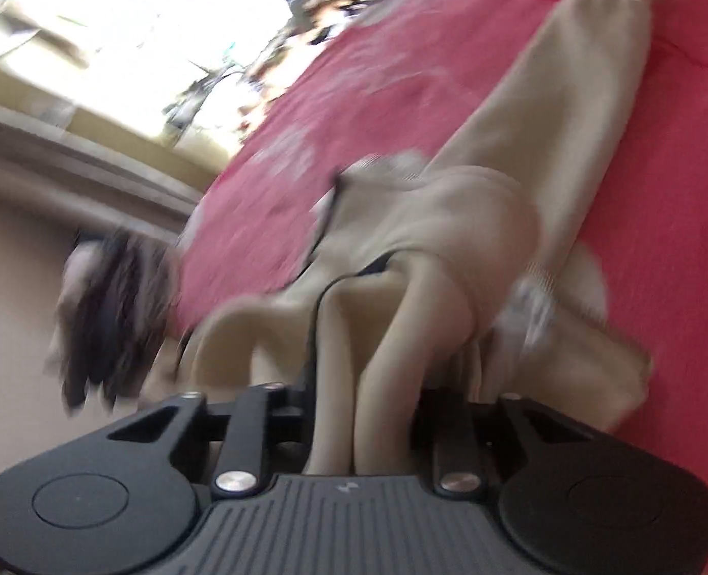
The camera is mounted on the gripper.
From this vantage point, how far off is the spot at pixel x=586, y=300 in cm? ~12.9 cm
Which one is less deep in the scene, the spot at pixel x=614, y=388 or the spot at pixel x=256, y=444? The spot at pixel x=256, y=444
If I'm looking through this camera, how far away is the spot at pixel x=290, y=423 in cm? ~9.0 cm
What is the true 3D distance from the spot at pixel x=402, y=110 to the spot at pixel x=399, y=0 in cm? ~25.5 cm
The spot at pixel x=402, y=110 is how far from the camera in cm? ~29.5 cm
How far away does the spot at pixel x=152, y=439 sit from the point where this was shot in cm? ~7.4 cm
